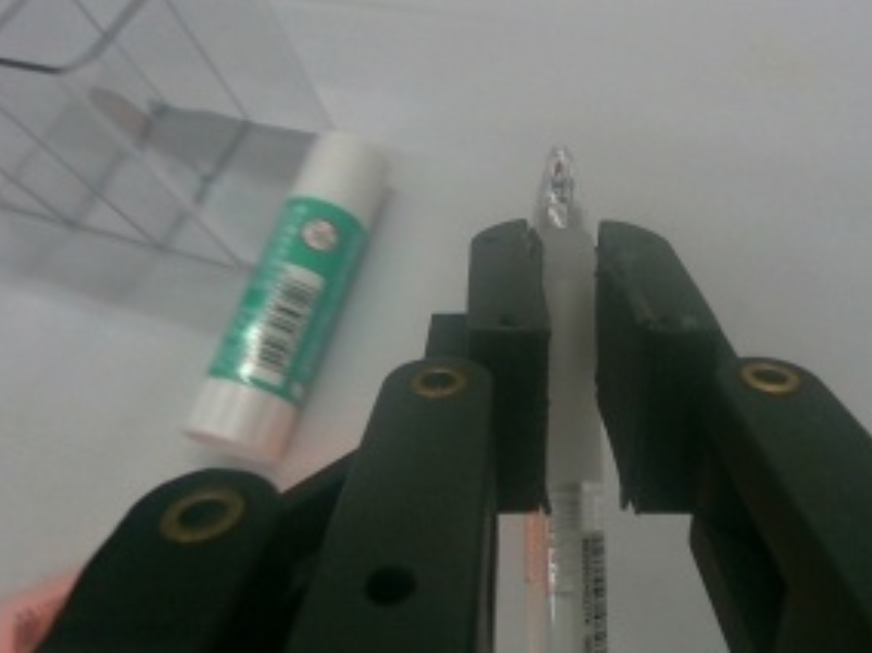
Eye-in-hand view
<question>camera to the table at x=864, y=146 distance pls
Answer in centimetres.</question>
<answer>About 20.6 centimetres</answer>
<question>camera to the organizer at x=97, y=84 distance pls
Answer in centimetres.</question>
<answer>About 14.3 centimetres</answer>
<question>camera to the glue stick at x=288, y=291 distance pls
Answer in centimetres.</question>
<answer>About 17.8 centimetres</answer>
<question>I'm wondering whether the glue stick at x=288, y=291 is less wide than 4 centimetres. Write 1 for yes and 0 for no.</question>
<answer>1</answer>
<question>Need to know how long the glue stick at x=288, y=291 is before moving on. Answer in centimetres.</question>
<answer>About 9.6 centimetres</answer>
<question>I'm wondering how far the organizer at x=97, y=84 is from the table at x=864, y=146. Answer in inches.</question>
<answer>About 8.2 inches</answer>
